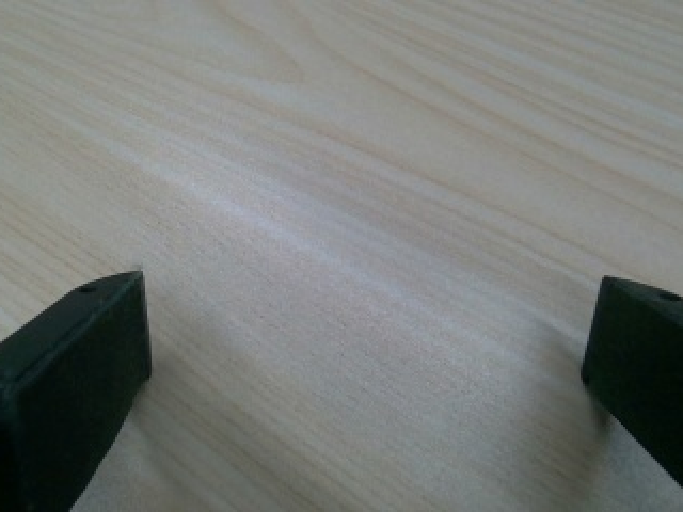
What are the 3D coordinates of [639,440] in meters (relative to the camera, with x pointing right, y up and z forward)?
(0.046, -0.029, 0.074)

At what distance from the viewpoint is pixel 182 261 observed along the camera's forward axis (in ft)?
0.35

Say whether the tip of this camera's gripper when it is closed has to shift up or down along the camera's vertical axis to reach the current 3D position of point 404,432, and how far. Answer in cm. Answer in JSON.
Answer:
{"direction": "down", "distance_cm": 2.9}

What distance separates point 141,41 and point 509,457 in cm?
15.2

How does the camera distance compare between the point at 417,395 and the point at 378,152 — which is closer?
the point at 417,395

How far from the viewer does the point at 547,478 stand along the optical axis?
0.09 meters

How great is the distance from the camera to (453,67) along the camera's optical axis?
14.2cm

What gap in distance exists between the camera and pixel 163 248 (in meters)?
0.11

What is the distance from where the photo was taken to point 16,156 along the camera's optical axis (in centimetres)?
12.0

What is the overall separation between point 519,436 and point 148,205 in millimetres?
99

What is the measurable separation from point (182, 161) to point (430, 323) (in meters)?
0.08

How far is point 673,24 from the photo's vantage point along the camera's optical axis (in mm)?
154

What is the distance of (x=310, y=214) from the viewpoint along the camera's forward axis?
4.54 inches

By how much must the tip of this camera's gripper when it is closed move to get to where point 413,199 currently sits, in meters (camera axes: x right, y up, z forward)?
(0.015, 0.021, 0.006)

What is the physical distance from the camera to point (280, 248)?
0.363 ft

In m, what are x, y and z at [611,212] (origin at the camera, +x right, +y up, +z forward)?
(0.068, 0.011, 0.119)

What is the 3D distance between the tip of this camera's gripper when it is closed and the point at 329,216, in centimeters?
1.8

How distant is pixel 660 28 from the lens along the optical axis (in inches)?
6.03

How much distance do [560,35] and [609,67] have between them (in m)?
0.02

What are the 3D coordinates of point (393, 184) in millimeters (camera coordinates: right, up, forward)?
(13, 18, 120)

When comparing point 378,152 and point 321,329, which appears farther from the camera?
point 378,152

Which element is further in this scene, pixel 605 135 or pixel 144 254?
pixel 605 135

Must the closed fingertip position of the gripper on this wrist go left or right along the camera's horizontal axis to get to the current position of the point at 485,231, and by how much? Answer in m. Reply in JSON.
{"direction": "right", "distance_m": 0.032}

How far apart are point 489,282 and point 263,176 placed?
6.2 cm
